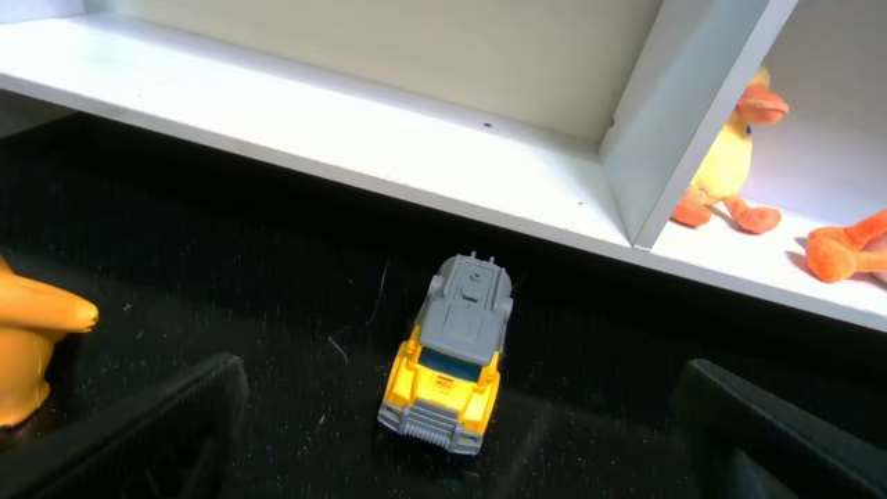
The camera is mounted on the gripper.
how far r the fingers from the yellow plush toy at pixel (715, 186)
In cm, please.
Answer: approximately 33.1 cm
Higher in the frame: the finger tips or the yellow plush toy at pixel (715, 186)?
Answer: the yellow plush toy at pixel (715, 186)
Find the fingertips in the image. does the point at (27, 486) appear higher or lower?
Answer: lower
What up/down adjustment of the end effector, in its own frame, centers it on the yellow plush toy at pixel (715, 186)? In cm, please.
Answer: down by 3.3 cm
